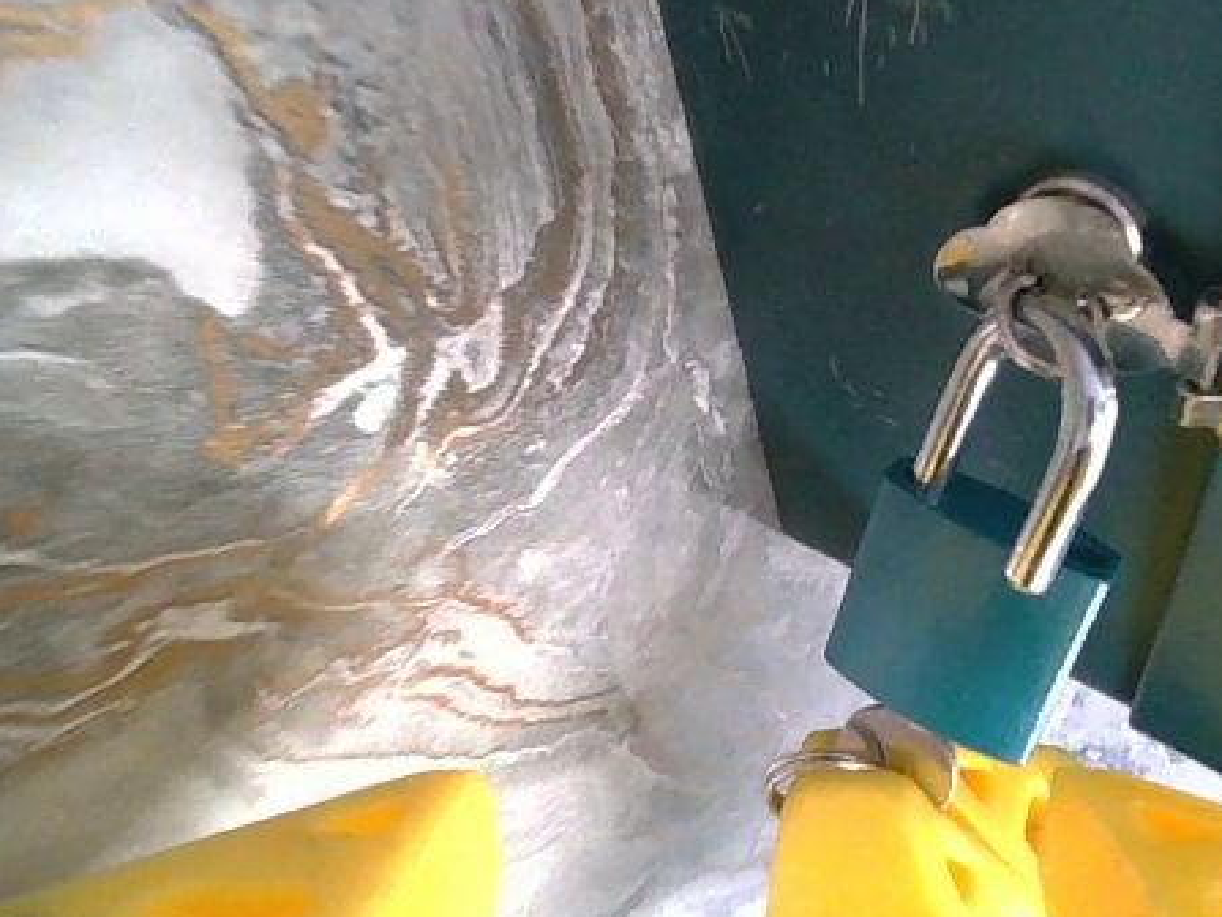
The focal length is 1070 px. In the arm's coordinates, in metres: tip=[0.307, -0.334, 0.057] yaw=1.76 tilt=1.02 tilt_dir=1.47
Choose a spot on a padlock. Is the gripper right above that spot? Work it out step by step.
Padlock: pixel (977, 588)
Where the gripper would land: (436, 632)
Offset right in the picture ≈ 0.029 m
Offset up in the picture ≈ 0.008 m
Picture right, in the arm's axes = (cos(yaw), sin(yaw)) = (cos(1.76), sin(1.76)) = (-0.188, 0.982)
Picture up, in the arm's axes = (-sin(yaw), cos(yaw)) = (-0.982, -0.188)
Move = offset right · picture right + offset up · picture up = 0.029 · (-0.188, 0.982) + 0.008 · (-0.982, -0.188) = (-0.013, 0.027) m
New position = tip + move = (0.307, -0.334) + (-0.013, 0.027) = (0.294, -0.307) m
Length of the move = √((-0.013)² + 0.027²) = 0.030 m
Lined up (within 0.02 m)? 0.030 ≥ 0.02, so no
